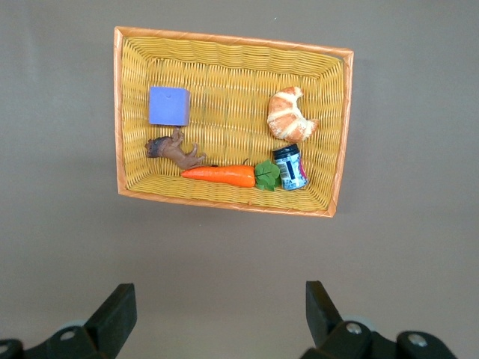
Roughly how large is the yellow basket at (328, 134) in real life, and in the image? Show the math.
True span ≈ 39.6 cm
Edge pixels: (114, 111), (347, 134)
Span in the image = √((347 - 114)² + (134 - 111)²) = 234 px
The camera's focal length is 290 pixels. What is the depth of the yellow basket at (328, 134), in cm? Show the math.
Depth = focal length × true span / span in the image = 290 × 39.6 / 234 = 49.1 cm
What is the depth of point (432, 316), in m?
0.615
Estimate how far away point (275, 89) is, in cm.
53.8
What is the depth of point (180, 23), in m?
0.524
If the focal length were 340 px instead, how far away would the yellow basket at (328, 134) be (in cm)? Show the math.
Depth = focal length × true span / span in the image = 340 × 39.6 / 234 = 57.5 cm
